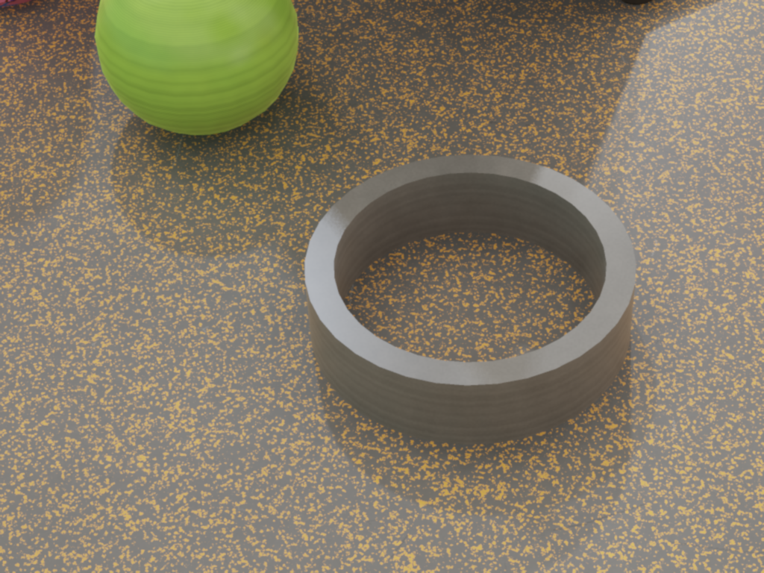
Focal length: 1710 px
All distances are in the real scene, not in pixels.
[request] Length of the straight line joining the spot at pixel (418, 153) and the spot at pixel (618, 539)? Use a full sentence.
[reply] The spot at pixel (618, 539) lies at a distance from the spot at pixel (418, 153) of about 0.162 m.
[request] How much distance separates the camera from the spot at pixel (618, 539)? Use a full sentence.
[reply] The depth of the spot at pixel (618, 539) is 0.437 m.
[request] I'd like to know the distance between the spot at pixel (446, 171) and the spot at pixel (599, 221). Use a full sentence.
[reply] The straight-line distance between the spot at pixel (446, 171) and the spot at pixel (599, 221) is 0.049 m.
